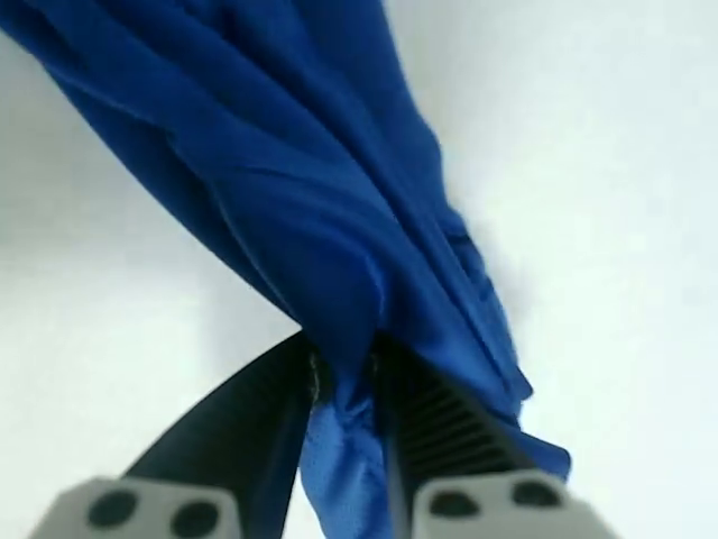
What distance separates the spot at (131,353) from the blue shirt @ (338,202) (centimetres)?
About 7.9 centimetres apart.
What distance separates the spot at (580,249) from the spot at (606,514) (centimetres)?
About 11.9 centimetres apart.
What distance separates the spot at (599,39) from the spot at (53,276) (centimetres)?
About 16.6 centimetres apart.
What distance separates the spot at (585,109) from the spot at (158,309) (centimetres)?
About 13.8 centimetres apart.
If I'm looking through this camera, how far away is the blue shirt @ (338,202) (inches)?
Roughly 5.0 inches.
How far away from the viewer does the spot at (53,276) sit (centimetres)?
I'd say 14.1 centimetres.
